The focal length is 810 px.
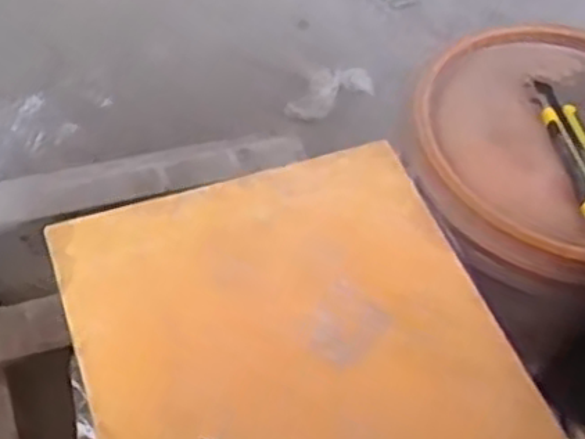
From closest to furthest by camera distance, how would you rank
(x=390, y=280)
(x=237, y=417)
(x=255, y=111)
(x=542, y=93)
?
1. (x=237, y=417)
2. (x=390, y=280)
3. (x=542, y=93)
4. (x=255, y=111)

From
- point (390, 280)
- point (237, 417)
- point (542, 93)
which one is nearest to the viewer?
point (237, 417)

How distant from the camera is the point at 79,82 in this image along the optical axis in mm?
1127

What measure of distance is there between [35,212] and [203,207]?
1.102 feet

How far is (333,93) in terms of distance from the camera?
123.6 cm

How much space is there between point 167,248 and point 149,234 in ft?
0.076

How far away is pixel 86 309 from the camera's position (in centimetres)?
64.1

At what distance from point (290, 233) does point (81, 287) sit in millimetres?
182

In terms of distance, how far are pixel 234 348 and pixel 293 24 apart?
0.836 meters

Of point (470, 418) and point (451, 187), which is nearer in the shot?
point (470, 418)

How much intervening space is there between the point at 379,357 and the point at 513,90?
0.328 m

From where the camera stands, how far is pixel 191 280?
0.657 metres

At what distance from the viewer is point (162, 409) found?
0.609 metres

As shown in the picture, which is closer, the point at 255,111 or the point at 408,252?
the point at 408,252

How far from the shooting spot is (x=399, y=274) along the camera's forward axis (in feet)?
2.292

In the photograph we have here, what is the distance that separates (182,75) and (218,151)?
0.204 meters

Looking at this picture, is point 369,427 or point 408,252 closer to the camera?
point 369,427

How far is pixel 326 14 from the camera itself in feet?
4.499

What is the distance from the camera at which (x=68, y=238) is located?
2.248ft

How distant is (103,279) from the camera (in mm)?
654

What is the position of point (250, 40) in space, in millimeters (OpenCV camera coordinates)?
(-71, -299, 1341)

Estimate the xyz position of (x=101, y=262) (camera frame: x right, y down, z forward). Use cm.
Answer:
(-15.8, 3.6, 66.3)

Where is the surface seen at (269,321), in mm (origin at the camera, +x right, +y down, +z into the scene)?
(-19, 80, 650)
